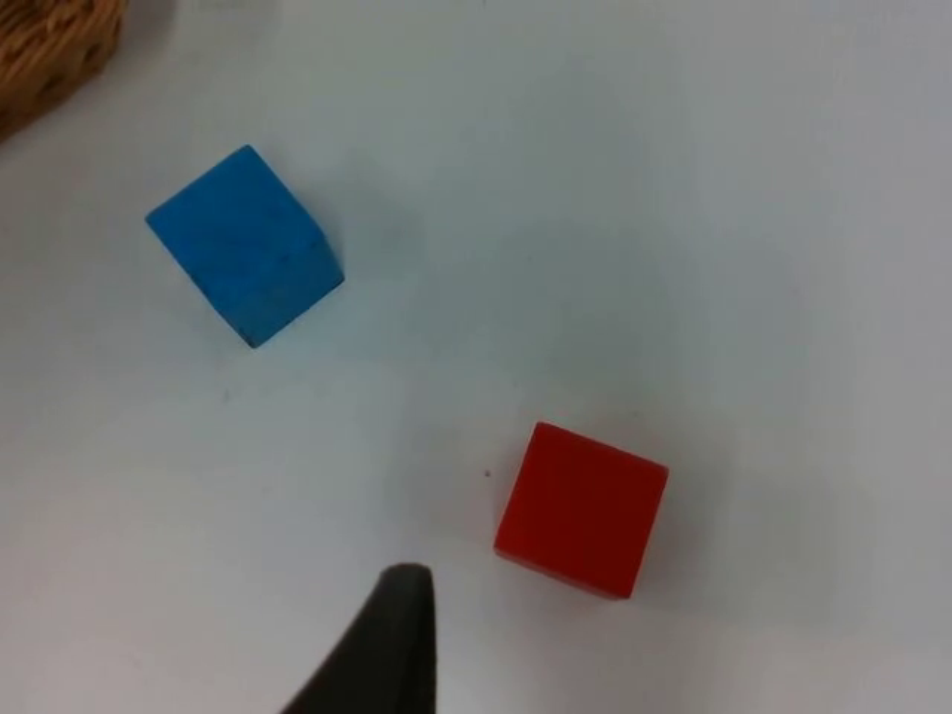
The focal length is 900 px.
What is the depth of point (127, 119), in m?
0.41
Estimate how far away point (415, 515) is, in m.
0.36
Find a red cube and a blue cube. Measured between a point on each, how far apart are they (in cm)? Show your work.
Red cube: pixel (586, 497), depth ~ 31.2 cm
Blue cube: pixel (235, 229), depth ~ 34.3 cm
Offset in the image plane ~ 16.1 cm
Depth offset = 34.3 - 31.2 = 3.1 cm
Distance = sqrt(offset in the image plane**2 + depth offset**2) = sqrt(16.1**2 + 3.1**2) = 16.4 cm
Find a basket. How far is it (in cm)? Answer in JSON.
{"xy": [57, 43], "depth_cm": 35.2}
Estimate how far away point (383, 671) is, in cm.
8.7
